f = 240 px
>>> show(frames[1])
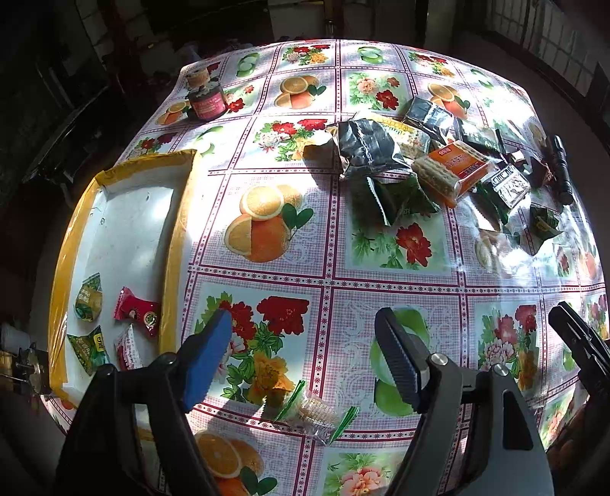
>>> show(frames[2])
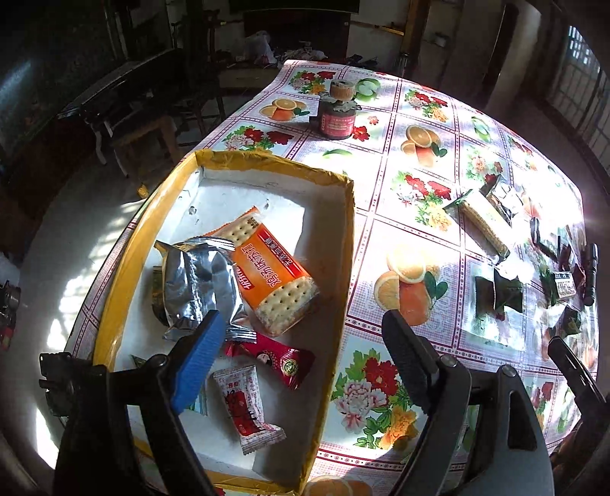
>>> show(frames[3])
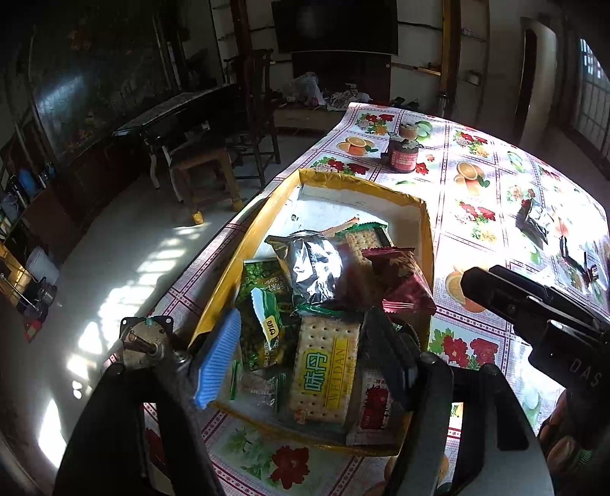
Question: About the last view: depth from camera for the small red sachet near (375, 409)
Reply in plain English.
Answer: It's 0.148 m away.

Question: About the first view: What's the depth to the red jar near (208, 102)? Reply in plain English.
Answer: 0.289 m, roughly.

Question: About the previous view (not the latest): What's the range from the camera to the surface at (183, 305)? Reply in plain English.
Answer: 0.152 m or so.

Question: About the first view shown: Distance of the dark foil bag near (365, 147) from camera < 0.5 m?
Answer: yes

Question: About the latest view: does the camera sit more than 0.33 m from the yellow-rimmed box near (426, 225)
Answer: no

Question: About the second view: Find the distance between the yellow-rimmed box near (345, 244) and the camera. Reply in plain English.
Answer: Looks like 0.200 m.

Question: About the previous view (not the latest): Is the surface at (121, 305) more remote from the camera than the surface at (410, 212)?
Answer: no

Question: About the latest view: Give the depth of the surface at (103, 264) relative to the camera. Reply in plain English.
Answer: About 1.339 m.

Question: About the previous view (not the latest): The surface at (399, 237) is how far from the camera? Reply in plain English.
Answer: The depth is 0.244 m.

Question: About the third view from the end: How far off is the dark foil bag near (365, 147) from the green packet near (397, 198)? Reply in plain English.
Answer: approx 0.065 m

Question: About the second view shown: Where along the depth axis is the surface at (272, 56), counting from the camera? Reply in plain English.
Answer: Depth: 1.550 m.

